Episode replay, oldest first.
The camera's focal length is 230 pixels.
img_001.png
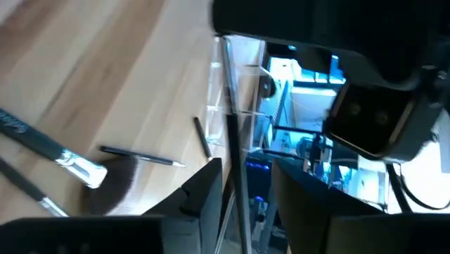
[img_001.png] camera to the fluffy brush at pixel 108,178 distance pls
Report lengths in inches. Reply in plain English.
Depth: 7.8 inches.

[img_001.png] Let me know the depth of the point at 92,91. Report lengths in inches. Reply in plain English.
Somewhere near 7.2 inches.

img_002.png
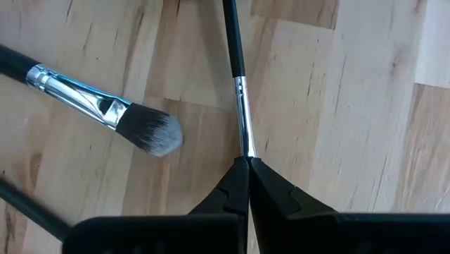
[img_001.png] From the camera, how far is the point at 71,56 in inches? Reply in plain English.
Approximately 6.4 inches.

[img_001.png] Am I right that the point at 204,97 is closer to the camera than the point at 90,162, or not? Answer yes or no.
no

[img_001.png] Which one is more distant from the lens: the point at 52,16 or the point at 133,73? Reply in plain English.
the point at 133,73

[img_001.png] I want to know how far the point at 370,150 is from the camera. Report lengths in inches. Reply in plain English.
That's 5.5 inches.

